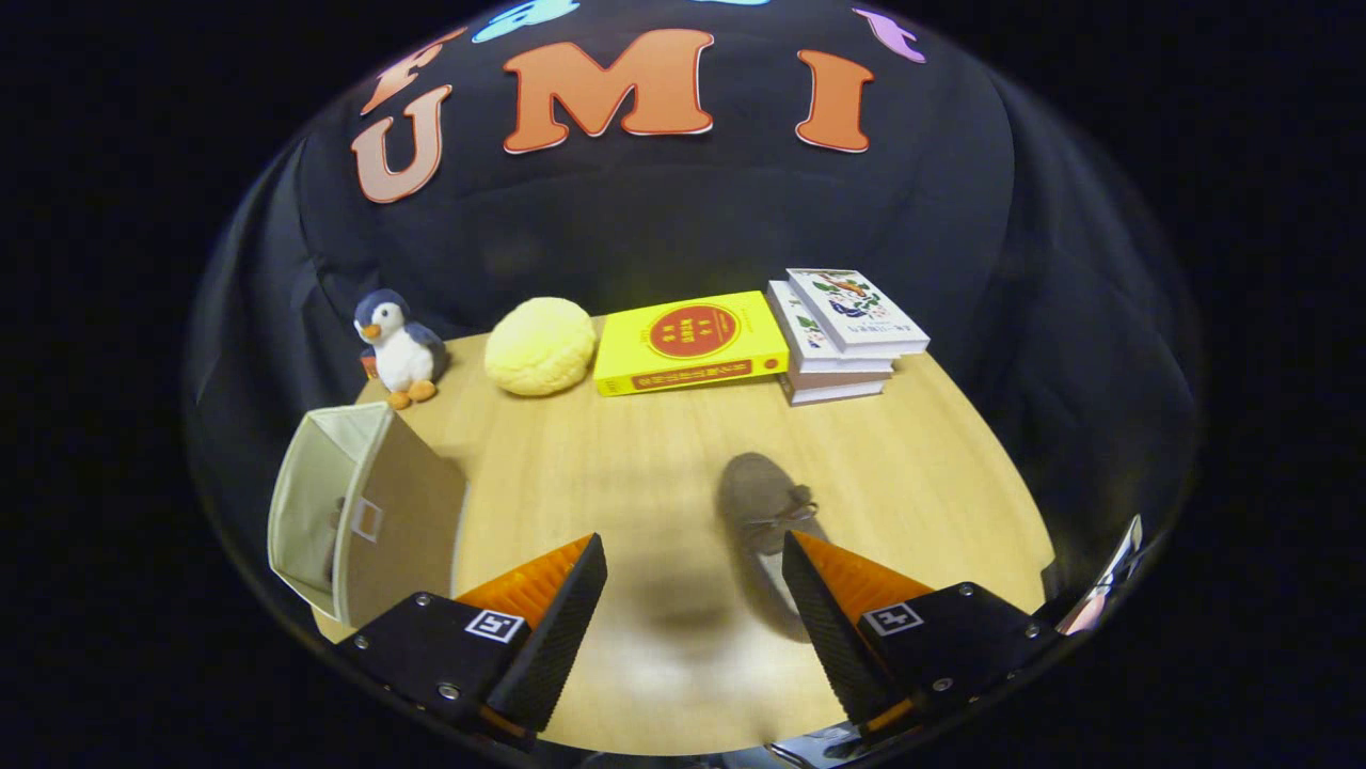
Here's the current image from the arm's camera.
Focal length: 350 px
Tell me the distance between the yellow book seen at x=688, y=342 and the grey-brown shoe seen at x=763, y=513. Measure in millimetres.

Roughly 294 mm

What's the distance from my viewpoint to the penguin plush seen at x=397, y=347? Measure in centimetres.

Roughly 41.6 cm

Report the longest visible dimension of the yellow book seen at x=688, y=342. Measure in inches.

Roughly 10.3 in

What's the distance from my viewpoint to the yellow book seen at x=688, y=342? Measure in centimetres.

Roughly 48.2 cm

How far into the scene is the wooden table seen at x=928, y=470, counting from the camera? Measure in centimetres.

Roughly 37.1 cm

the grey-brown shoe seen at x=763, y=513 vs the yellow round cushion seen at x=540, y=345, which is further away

The yellow round cushion

